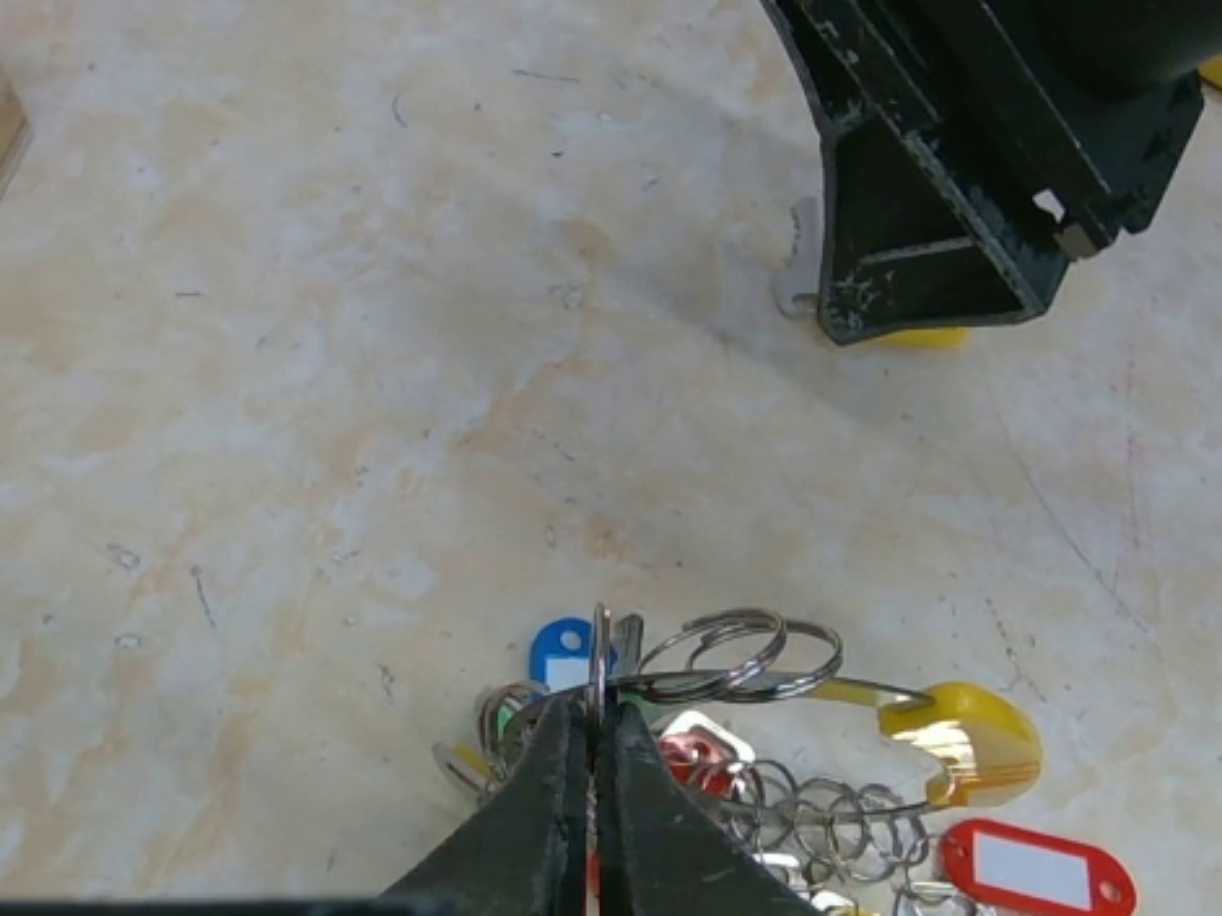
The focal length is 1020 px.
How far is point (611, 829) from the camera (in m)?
0.098
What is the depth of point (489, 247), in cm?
32.9
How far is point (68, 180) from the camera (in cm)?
32.8
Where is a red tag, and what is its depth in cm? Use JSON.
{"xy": [1007, 867], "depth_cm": 25.5}
